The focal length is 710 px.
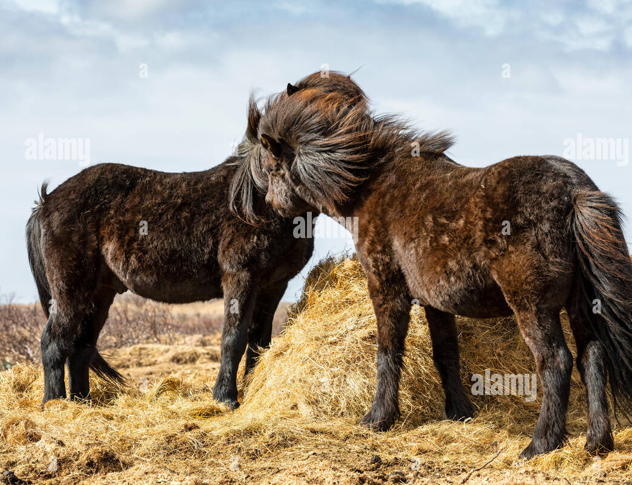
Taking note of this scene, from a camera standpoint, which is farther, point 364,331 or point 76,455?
point 364,331

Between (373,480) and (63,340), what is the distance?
4118 mm

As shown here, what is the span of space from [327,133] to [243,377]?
9.39 ft

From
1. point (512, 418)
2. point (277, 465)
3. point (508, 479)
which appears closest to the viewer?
point (508, 479)

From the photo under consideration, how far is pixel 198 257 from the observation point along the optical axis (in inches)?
276

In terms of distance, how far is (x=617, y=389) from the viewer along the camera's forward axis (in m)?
4.91

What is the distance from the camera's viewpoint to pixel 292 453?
206 inches

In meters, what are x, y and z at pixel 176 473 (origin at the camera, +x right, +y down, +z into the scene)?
(-0.94, 1.56, 4.76)

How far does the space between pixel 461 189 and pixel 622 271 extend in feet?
4.06

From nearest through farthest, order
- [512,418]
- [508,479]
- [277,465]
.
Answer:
[508,479] < [277,465] < [512,418]

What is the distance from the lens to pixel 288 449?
17.6 feet

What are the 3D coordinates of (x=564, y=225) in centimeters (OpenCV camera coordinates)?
(167, -11, 474)

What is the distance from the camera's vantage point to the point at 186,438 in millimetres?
5555

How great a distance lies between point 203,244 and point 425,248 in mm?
2565

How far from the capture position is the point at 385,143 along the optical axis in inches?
238

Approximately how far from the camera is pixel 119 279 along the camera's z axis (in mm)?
7440

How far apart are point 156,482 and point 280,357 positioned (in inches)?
104

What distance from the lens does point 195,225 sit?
23.0 feet

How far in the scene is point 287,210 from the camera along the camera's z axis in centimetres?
647

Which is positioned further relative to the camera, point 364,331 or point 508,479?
point 364,331

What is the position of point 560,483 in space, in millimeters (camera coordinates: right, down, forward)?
(1452, 1432, 4156)

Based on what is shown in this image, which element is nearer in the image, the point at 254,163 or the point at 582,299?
the point at 582,299

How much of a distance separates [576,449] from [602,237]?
1464mm
